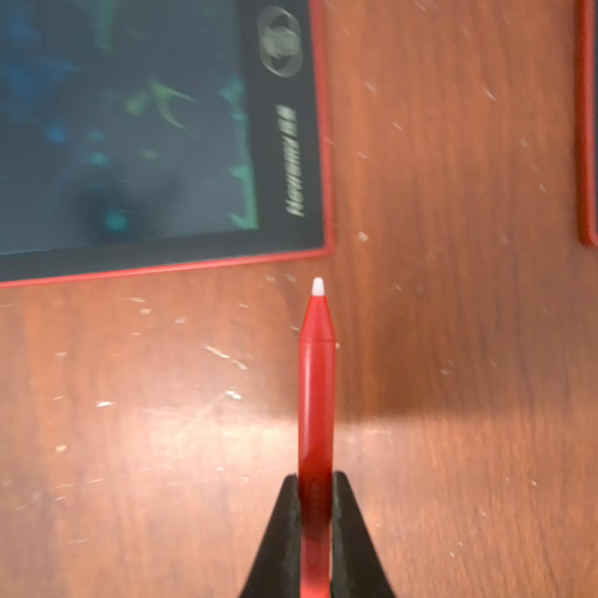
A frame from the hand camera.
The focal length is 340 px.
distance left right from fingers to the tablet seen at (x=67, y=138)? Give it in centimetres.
left: 9.6
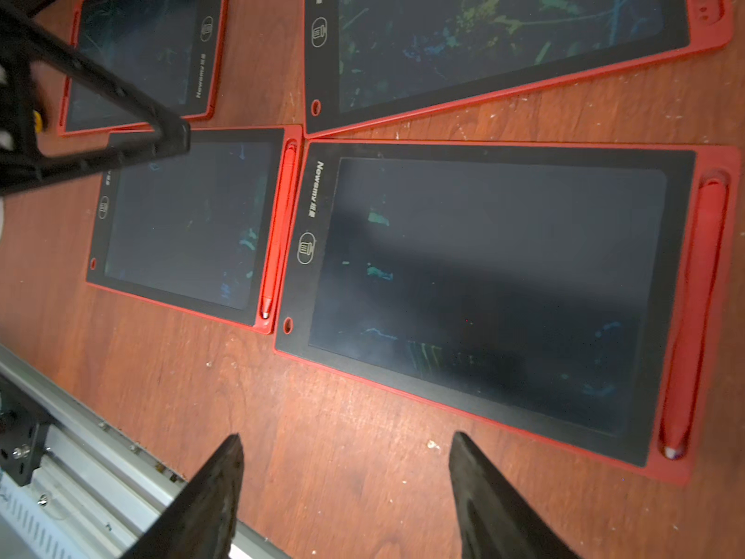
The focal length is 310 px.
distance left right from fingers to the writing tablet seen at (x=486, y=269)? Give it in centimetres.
right: 7.4
